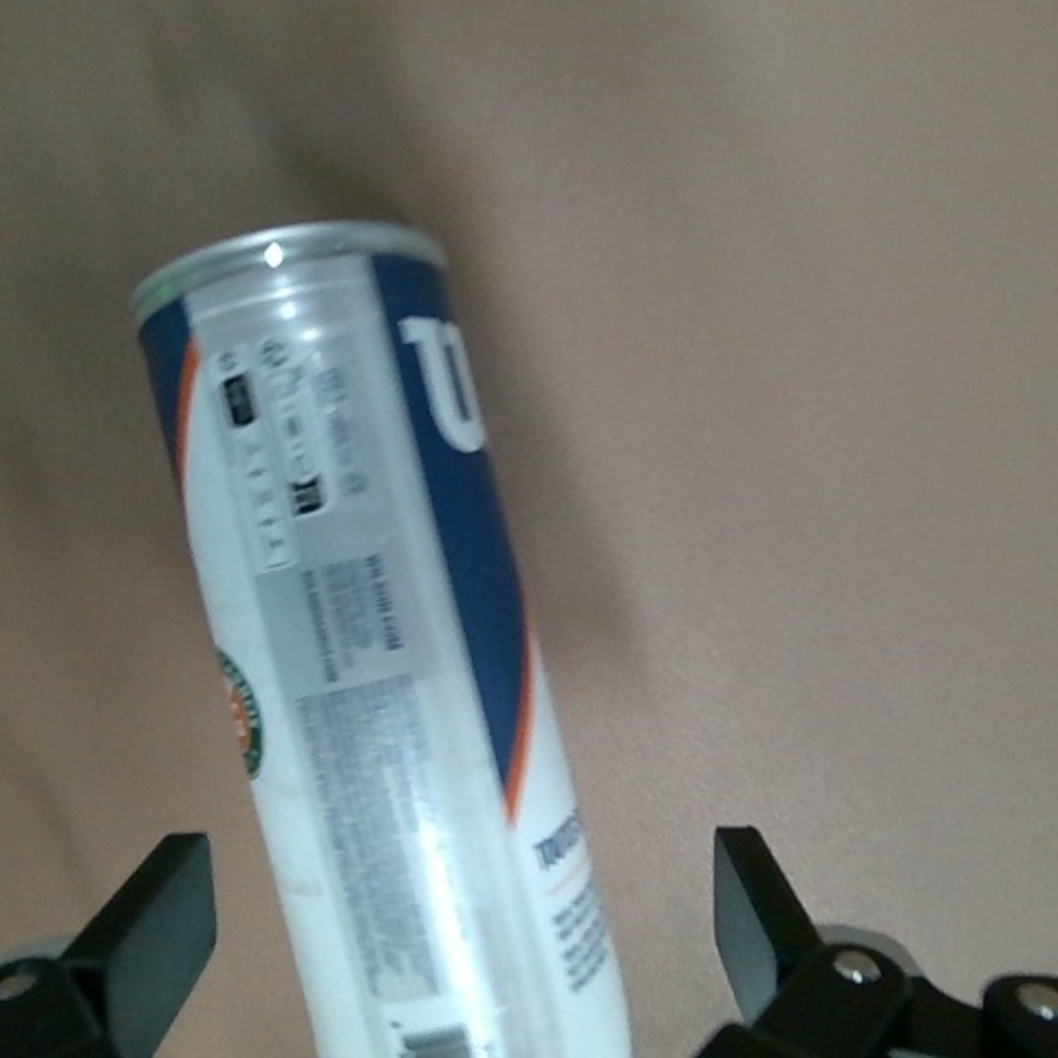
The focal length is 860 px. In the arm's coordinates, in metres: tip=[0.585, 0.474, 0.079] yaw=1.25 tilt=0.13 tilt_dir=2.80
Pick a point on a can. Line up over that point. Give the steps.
Can: at (389, 728)
Spot straight below the gripper: (465, 838)
Gap right in the picture ~ -0.015 m
Gap up in the picture ~ 0.022 m
Picture right, in the arm's axes = (cos(yaw), sin(yaw)) = (cos(1.25), sin(1.25)) = (0.315, 0.949)
Picture up, in the arm's axes = (-sin(yaw), cos(yaw)) = (-0.949, 0.315)
Move = gap right * picture right + gap up * picture up = -0.015 * (0.315, 0.949) + 0.022 * (-0.949, 0.315) = (-0.026, -0.007) m
Target = tip + move = (0.585, 0.474) + (-0.026, -0.007) = (0.559, 0.467) m
Distance to move = sqrt((-0.026)**2 + (-0.007)**2) = 0.027 m
Lined up already (within 0.02 m)? 0.027 >= 0.02, so no
